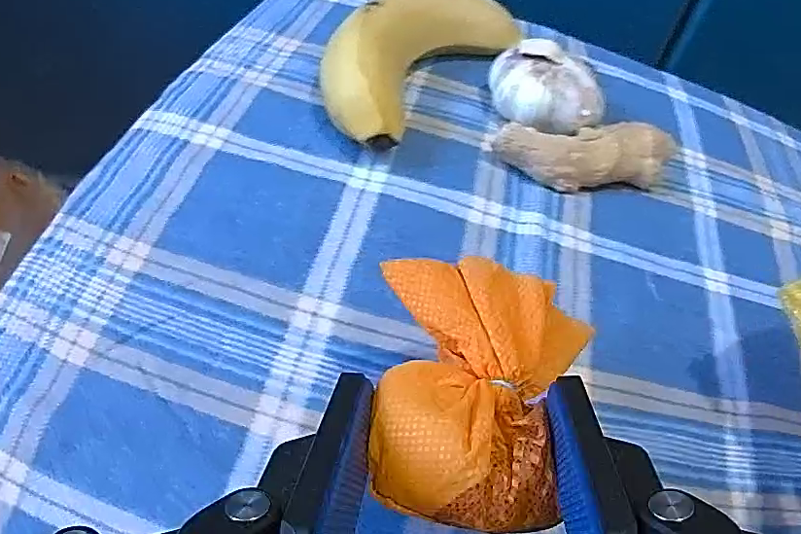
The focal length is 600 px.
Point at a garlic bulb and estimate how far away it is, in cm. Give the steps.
Position in the image: (546, 85)
Edges: (490, 67), (605, 104)
Apparent size = √((605 - 490)² + (104 - 67)²) = 121 px
Real size ≈ 5.7 cm
Depth = focal length × real size / apparent size = 600 × 5.7 / 121 = 28.3 cm
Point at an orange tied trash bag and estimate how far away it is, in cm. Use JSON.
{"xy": [470, 428], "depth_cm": 11.3}
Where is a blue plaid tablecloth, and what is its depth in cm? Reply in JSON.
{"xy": [247, 272], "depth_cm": 18.7}
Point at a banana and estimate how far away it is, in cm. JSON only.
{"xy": [402, 53], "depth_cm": 26.4}
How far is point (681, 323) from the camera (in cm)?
22.3
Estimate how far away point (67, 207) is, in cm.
18.1
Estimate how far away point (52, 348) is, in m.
0.146
